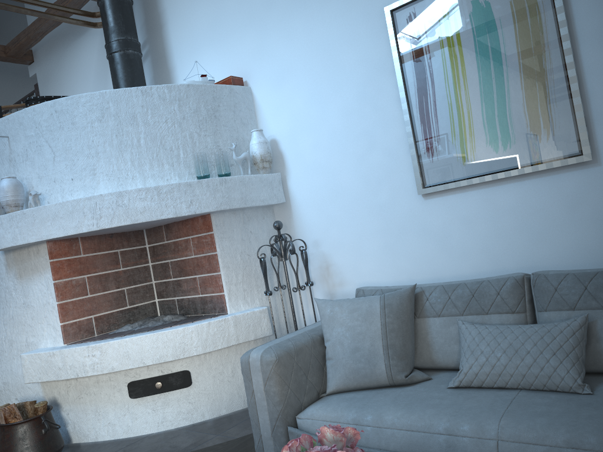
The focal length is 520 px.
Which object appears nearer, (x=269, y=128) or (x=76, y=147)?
(x=76, y=147)

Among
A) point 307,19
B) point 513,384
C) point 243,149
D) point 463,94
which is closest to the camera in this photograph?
point 513,384

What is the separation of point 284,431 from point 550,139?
2.00 m

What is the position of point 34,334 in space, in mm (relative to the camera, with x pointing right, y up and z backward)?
(-1870, -761, -3656)

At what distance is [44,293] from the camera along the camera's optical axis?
3.58 meters

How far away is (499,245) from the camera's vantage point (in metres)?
2.99

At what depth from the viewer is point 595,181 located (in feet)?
8.72

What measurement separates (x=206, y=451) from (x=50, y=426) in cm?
108

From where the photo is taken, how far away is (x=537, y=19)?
8.92ft

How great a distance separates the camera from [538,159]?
2.78 m

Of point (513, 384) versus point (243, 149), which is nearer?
point (513, 384)

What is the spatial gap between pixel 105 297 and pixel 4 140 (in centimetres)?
132

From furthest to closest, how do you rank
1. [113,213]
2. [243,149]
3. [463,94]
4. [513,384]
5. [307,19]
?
1. [243,149]
2. [307,19]
3. [113,213]
4. [463,94]
5. [513,384]

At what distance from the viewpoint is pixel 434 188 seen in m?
3.15

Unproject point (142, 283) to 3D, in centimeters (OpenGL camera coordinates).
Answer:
(-123, -44, -402)

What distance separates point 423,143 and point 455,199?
392 millimetres

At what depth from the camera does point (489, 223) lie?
9.87 ft

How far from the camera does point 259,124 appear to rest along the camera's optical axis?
402 cm

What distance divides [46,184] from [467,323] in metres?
2.86

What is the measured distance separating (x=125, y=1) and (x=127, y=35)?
296 mm

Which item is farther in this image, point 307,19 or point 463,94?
point 307,19

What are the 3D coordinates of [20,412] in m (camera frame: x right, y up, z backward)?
(-1.78, -1.18, -3.30)

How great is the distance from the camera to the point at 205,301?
12.3 ft
